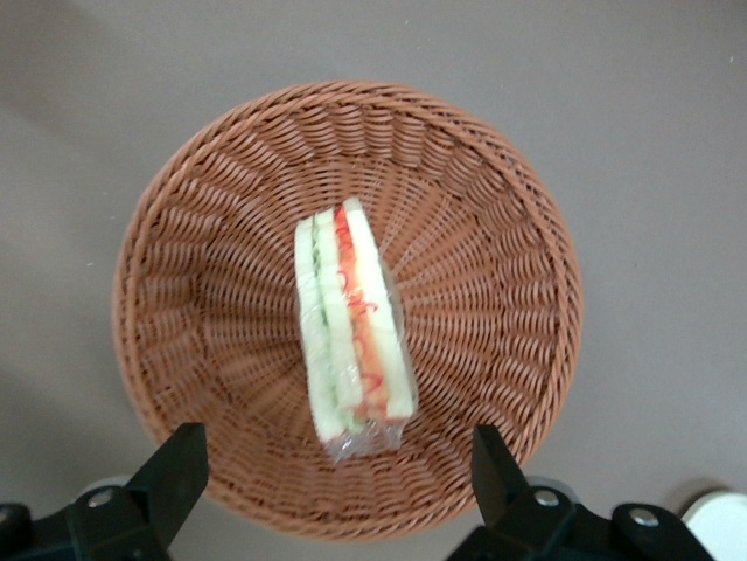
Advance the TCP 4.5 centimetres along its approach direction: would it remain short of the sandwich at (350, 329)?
Yes
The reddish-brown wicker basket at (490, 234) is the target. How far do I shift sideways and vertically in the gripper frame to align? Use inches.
3.6 inches to the right, 2.5 inches up
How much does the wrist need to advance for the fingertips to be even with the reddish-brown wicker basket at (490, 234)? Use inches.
6.4 inches
